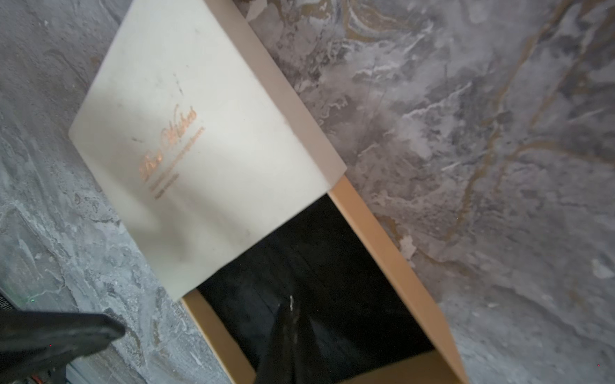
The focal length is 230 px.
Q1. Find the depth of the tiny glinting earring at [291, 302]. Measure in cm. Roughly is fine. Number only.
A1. 9

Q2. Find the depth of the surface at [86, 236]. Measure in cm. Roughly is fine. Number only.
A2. 18

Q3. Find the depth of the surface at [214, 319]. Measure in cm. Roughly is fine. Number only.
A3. 11

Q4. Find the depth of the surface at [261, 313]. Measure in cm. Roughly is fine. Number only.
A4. 11

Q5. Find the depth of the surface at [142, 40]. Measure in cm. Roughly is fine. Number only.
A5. 8

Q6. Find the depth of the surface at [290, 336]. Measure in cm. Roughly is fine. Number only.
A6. 8

